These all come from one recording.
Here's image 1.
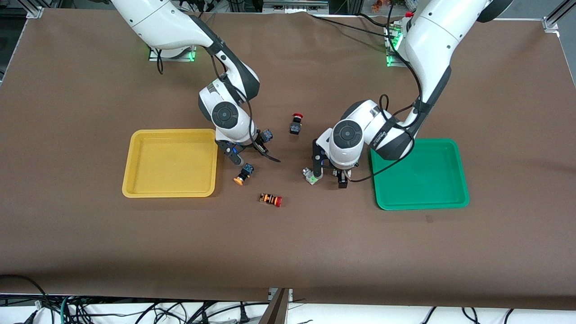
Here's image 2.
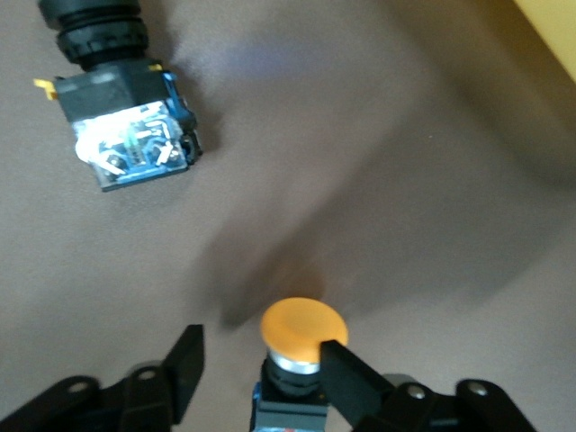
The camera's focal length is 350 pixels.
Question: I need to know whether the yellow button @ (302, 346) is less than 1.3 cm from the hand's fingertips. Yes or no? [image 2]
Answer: no

